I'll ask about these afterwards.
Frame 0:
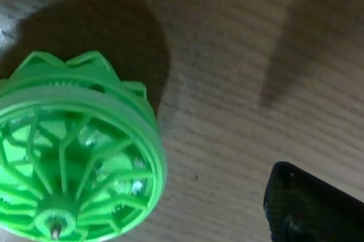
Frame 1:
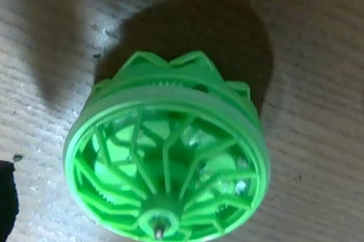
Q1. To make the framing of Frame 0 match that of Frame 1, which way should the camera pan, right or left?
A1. Left.

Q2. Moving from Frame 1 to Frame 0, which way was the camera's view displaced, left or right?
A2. Right.

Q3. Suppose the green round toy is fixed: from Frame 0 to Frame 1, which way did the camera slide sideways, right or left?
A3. Left.

